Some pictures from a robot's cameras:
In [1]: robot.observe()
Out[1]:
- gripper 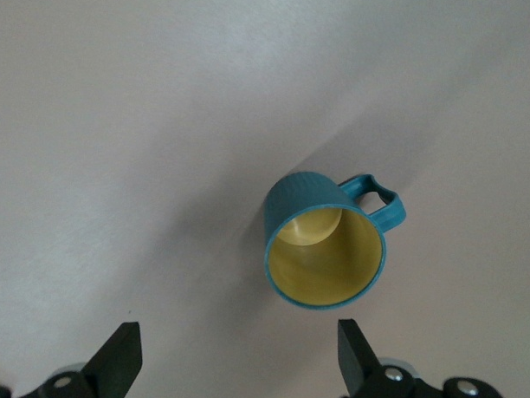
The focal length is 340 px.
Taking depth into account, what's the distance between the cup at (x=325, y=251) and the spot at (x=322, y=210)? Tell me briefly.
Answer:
Around 3.7 centimetres.
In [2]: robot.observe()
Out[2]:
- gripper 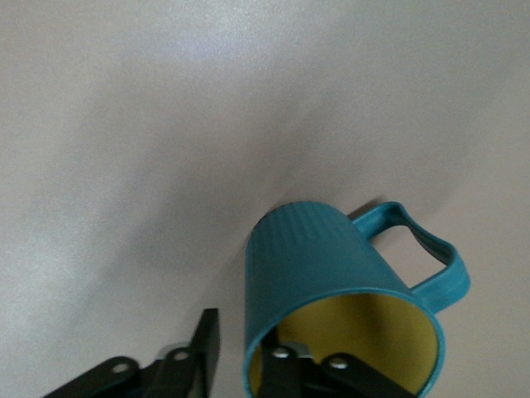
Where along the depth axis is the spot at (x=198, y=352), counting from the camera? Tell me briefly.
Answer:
The spot at (x=198, y=352) sits about 12.0 centimetres away.
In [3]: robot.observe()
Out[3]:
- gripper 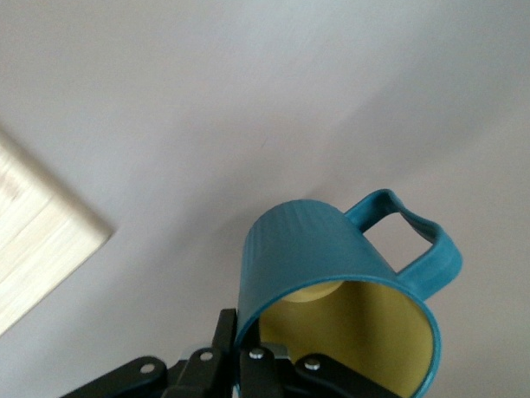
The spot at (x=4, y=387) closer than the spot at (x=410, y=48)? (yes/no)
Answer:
no
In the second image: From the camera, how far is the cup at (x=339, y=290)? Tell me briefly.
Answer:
That's 12.5 centimetres.
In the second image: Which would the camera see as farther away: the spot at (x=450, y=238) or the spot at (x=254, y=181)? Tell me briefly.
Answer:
the spot at (x=450, y=238)
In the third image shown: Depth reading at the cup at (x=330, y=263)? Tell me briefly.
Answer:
I'd estimate 12.7 centimetres.
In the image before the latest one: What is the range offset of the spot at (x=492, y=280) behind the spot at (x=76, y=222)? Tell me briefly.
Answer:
Close to 5.2 centimetres.
